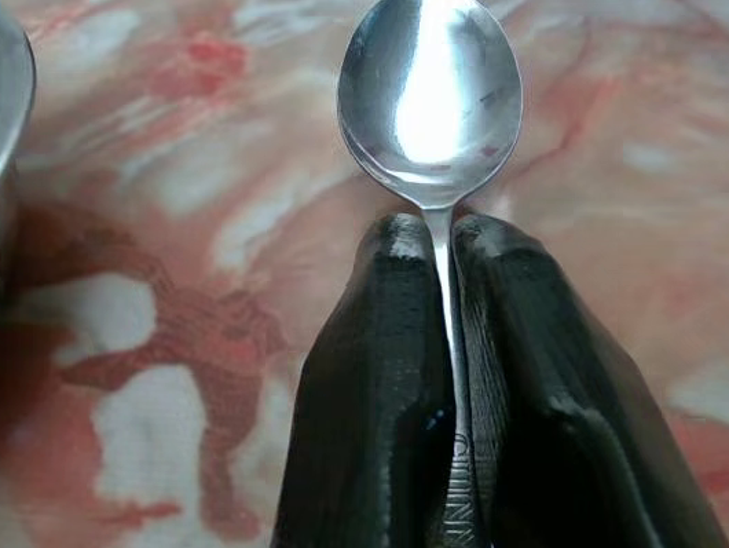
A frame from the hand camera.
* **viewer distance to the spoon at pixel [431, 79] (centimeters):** 13
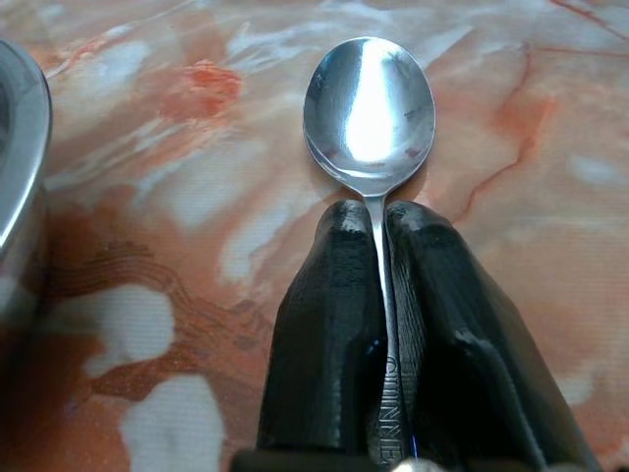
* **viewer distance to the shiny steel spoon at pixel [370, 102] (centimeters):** 13
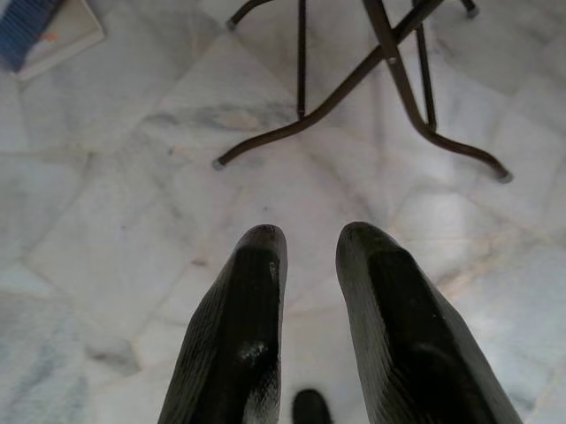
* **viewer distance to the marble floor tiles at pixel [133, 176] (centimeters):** 87
